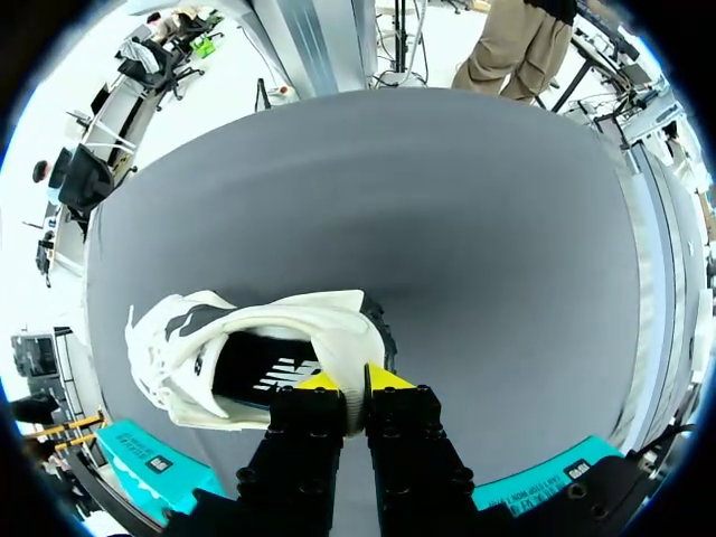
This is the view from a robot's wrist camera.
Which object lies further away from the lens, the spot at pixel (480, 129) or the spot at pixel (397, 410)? spot at pixel (480, 129)
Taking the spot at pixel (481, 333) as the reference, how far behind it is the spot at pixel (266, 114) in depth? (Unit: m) 0.067
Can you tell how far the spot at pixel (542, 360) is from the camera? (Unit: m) 0.235
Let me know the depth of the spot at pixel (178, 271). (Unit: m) 0.311
